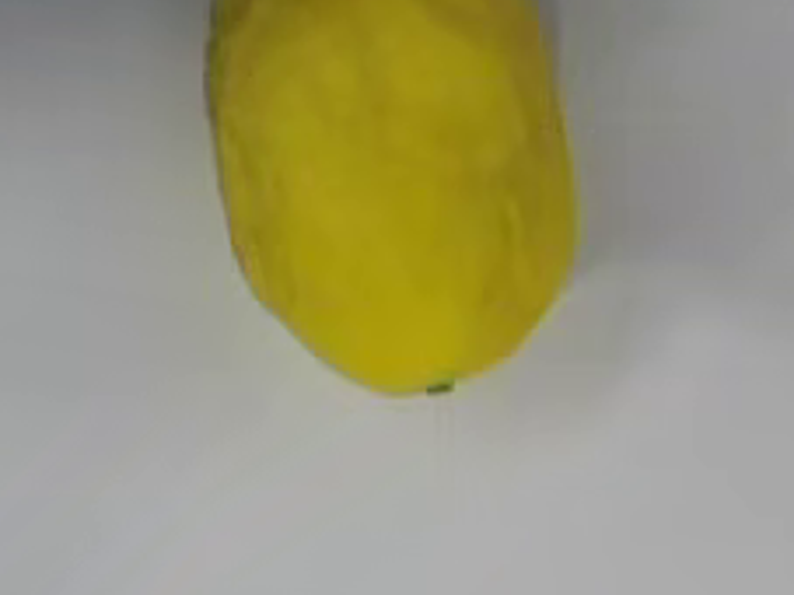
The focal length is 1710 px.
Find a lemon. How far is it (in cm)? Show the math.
Location: (386, 92)
Endpoints: (219, 162), (557, 101)
Size in the image = sqrt((557 - 219)^2 + (162 - 101)^2) = 343 px
Real size ≈ 4.7 cm
Distance from the camera = focal length * real size / size in the image = 1710 * 4.7 / 343 = 23.4 cm
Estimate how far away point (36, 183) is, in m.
0.270
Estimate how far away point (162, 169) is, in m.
0.268
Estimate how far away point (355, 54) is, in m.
0.223
